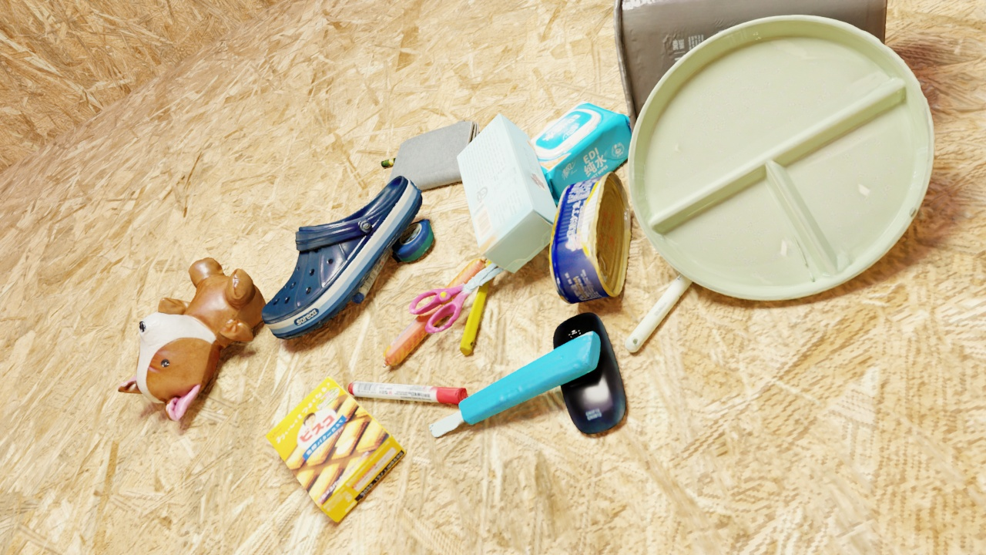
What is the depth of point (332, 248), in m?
0.805
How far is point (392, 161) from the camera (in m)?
1.040
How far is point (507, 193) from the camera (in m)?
0.728
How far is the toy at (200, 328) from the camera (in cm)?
87.8
